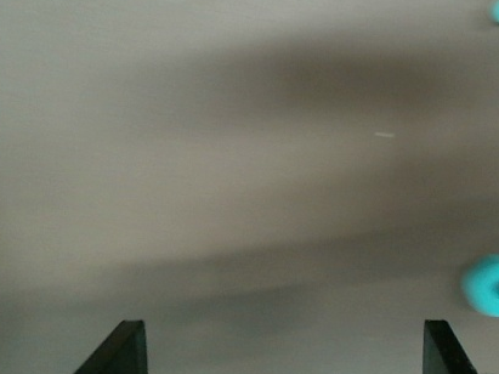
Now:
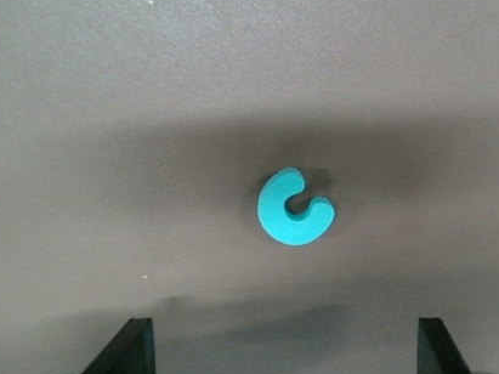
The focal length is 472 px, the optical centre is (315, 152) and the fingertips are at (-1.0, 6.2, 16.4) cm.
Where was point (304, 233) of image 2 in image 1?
out of view
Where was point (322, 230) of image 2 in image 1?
out of view
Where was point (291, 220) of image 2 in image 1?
[495, 297]
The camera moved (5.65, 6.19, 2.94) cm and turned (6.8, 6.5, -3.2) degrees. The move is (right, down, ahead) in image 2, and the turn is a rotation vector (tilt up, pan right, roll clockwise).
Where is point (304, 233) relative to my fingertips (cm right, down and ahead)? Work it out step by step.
In image 1: out of view, so can't triangulate
Depth by eye ≈ 15.8 cm
Right of the camera = (x - centre x) · depth / focal length = (304 - 315) · 15.8 / 472 = -0.4 cm
Down from the camera = (y - centre y) · depth / focal length = (233 - 152) · 15.8 / 472 = 2.7 cm
From the fingertips = (right, down, depth) - fingertips = (-0.4, 2.7, 15.8) - (-1.0, 6.2, 16.4) = (0.6, -3.5, -0.6) cm
Would closing now pinch that exact spot? no
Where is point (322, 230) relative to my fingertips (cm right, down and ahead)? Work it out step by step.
In image 1: out of view, so can't triangulate
Depth by eye ≈ 15.8 cm
Right of the camera = (x - centre x) · depth / focal length = (322 - 315) · 15.8 / 472 = 0.2 cm
Down from the camera = (y - centre y) · depth / focal length = (230 - 152) · 15.8 / 472 = 2.6 cm
From the fingertips = (right, down, depth) - fingertips = (0.2, 2.6, 15.8) - (-1.0, 6.2, 16.4) = (1.2, -3.6, -0.6) cm
Would closing now pinch that exact spot? no
